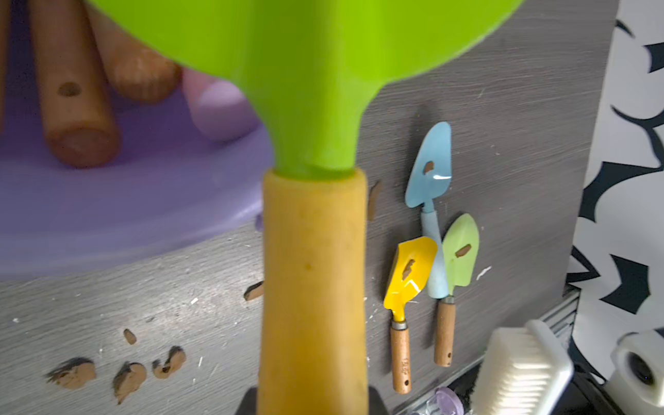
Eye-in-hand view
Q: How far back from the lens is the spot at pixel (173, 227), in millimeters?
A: 86 millimetres
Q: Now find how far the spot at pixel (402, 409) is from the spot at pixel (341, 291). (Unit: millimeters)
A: 509 millimetres
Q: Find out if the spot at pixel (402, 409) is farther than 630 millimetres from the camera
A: No
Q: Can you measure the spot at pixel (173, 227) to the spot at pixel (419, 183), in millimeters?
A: 340 millimetres
